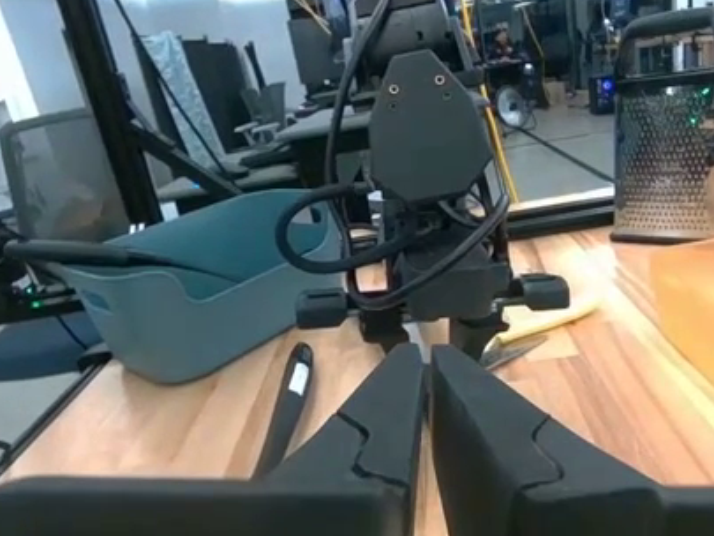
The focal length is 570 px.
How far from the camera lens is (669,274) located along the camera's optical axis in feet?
1.509

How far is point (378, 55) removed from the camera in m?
0.362

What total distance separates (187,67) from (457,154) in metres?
5.686

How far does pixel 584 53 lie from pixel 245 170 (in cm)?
548.8

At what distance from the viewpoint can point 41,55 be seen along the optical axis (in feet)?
17.822

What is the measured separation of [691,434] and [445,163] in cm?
23.3

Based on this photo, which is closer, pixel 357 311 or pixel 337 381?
pixel 357 311

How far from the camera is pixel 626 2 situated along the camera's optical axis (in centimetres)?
549.9

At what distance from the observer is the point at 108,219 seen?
2.025 m

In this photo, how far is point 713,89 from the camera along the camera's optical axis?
22.17 inches

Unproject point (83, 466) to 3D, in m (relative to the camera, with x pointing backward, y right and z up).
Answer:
(-0.448, -0.212, -0.154)

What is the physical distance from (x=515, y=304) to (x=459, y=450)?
1.049 feet

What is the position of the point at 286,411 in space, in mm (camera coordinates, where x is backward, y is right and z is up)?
(-425, -52, -106)

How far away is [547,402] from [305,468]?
381 millimetres

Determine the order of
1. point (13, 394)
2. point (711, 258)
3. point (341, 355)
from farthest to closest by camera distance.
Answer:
point (13, 394), point (341, 355), point (711, 258)

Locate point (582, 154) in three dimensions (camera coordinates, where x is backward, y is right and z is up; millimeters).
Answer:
(-5111, 2052, 1032)

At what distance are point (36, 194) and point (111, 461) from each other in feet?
5.821

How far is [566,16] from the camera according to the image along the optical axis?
564.2 centimetres

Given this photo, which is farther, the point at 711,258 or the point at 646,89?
the point at 646,89

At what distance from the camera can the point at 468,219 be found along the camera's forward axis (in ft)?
1.060

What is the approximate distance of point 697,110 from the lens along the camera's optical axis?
22.75 inches

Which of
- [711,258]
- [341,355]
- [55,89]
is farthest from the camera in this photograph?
[55,89]

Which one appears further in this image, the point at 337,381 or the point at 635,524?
the point at 337,381
